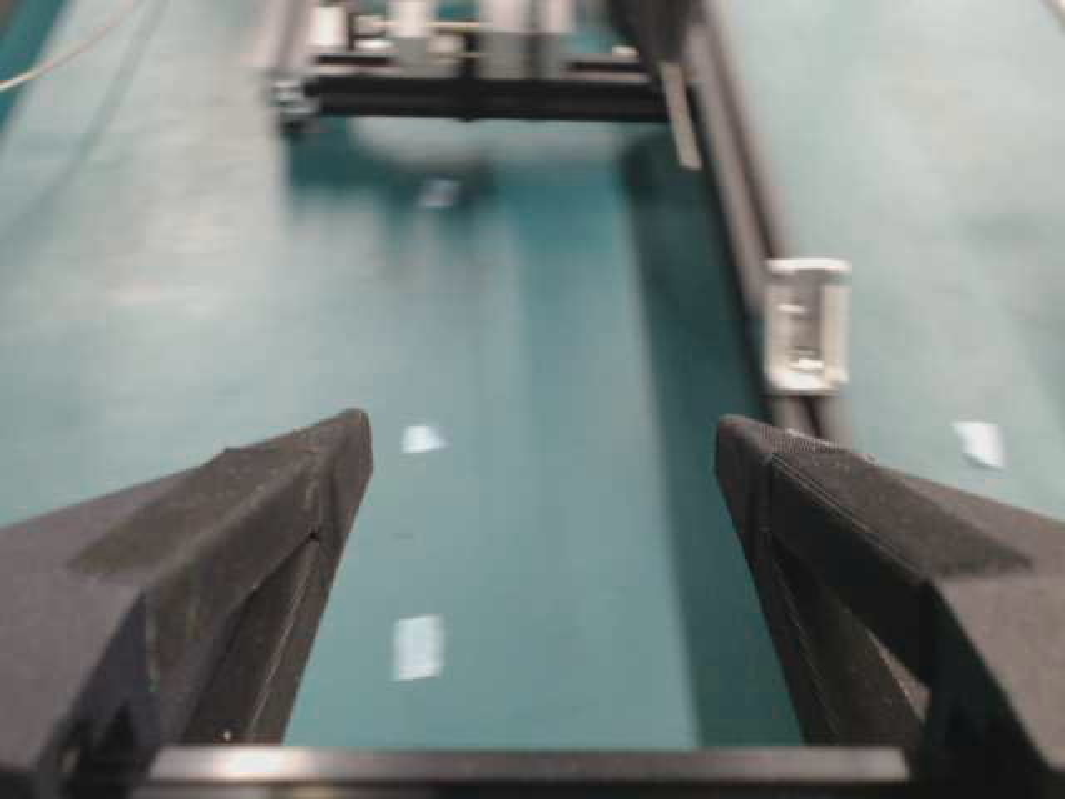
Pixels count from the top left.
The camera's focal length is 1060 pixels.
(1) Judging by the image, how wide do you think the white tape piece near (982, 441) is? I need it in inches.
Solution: 0.5 inches
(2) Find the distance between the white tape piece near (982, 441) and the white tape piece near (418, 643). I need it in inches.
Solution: 7.6 inches
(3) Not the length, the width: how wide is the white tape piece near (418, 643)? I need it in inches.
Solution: 0.5 inches
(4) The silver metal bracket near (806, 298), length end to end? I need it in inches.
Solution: 1.5 inches
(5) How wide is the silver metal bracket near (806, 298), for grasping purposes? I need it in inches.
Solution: 0.9 inches
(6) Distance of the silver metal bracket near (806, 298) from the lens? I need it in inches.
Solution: 12.0 inches
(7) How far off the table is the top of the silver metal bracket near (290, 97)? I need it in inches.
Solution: 1.2 inches
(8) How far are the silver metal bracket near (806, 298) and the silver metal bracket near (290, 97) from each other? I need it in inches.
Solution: 8.8 inches
